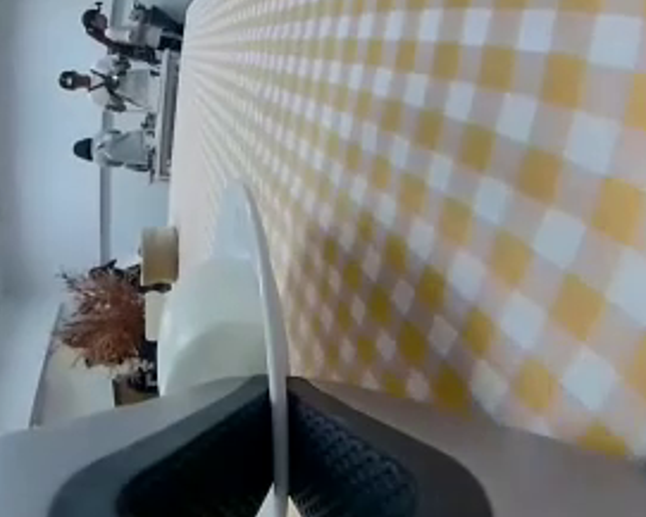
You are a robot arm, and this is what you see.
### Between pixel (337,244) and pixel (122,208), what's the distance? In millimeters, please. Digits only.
5616

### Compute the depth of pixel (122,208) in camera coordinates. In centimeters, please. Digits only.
485.7

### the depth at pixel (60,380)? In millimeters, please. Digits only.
4054

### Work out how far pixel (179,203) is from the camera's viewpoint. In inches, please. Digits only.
32.4

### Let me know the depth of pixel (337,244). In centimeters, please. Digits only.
15.4

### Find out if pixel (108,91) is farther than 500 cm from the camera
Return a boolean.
False

